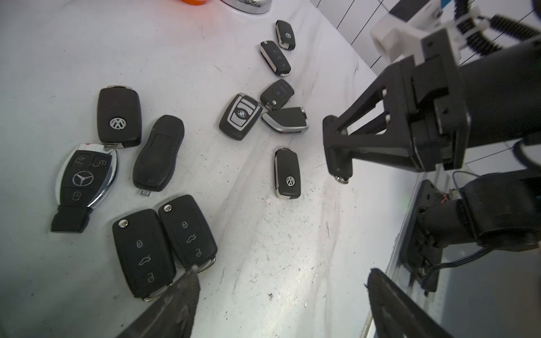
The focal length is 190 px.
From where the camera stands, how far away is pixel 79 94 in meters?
0.19

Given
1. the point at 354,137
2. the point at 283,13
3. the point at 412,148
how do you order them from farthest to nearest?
the point at 283,13, the point at 354,137, the point at 412,148

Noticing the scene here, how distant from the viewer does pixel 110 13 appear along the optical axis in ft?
0.79

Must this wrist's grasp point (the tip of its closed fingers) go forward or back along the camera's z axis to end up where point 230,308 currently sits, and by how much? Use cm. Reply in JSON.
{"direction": "forward", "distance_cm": 8.4}

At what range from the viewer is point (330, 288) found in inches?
8.92

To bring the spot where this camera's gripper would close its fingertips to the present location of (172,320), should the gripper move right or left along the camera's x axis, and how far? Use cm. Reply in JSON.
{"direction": "left", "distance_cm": 4.3}

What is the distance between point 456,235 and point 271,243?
11.16 inches

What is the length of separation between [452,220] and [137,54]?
48.6 centimetres

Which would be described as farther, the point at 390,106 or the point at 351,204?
the point at 351,204

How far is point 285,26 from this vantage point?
373mm

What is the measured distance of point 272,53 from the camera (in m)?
0.32

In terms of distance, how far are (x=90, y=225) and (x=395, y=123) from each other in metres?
0.26

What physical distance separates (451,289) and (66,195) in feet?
1.65

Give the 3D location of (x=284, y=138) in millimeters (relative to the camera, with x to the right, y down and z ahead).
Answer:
(7, -43, 284)

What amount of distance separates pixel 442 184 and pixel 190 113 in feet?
1.61

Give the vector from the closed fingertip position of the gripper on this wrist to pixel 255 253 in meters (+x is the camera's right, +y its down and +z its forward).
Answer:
(-0.026, 0.035, 0.111)

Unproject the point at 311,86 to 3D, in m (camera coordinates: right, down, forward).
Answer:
(0.060, -0.147, 0.359)

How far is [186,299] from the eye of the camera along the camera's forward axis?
85 mm

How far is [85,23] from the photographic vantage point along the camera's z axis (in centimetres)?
22.3

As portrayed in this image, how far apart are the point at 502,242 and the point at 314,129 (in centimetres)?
27.7

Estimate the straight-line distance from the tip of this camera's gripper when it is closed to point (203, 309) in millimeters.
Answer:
122

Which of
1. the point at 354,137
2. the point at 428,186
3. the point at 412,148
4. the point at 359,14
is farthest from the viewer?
the point at 359,14

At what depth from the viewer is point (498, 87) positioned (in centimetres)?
11.1

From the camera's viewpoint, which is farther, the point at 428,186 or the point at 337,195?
the point at 428,186

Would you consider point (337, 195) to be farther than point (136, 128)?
Yes

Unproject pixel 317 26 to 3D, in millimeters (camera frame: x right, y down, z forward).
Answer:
(91, -324, 457)

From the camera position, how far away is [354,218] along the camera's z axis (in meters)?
0.28
